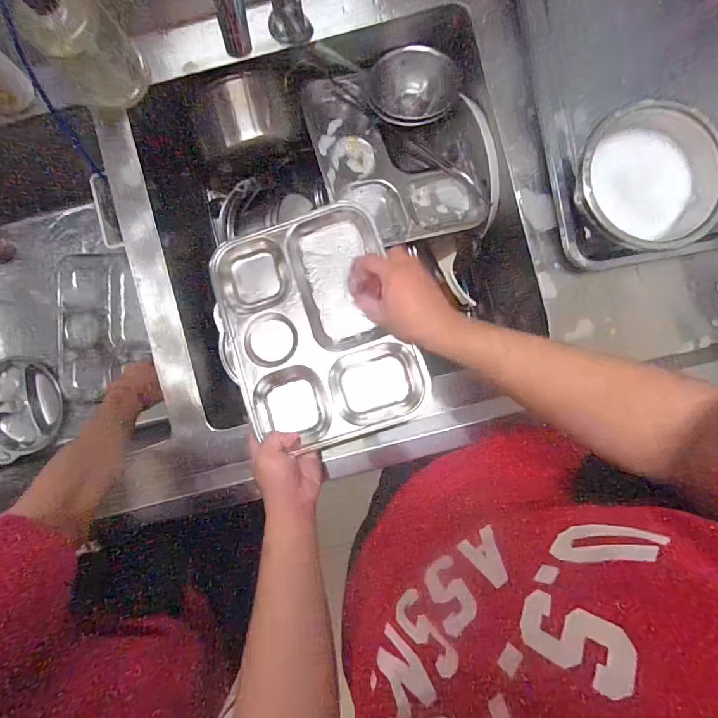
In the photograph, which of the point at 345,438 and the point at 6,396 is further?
the point at 6,396

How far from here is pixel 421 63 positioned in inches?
23.39

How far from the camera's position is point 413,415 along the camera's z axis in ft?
1.711

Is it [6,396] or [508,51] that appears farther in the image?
[6,396]

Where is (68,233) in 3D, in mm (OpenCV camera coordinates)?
(-589, -255, 787)

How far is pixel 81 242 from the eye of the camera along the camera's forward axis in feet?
2.630

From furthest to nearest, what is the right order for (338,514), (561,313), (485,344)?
1. (338,514)
2. (561,313)
3. (485,344)

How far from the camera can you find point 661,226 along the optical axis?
0.546 meters

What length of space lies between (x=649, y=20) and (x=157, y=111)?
695 mm

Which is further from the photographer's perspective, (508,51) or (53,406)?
(53,406)

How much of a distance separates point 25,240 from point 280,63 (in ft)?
2.004

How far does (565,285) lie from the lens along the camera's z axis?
57.6cm

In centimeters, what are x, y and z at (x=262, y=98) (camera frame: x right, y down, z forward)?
(-14.9, -40.3, 60.1)

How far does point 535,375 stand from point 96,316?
807mm

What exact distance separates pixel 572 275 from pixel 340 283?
31.9 cm

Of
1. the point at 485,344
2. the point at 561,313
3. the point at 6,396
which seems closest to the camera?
the point at 485,344

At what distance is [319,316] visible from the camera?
21.51 inches

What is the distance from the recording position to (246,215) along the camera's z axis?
25.25 inches

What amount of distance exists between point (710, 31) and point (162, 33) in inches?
29.22

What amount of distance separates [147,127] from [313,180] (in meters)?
0.247

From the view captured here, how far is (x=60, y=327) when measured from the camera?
2.617ft

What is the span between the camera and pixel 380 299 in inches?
19.22

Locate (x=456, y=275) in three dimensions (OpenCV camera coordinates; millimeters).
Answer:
(168, -147, 713)
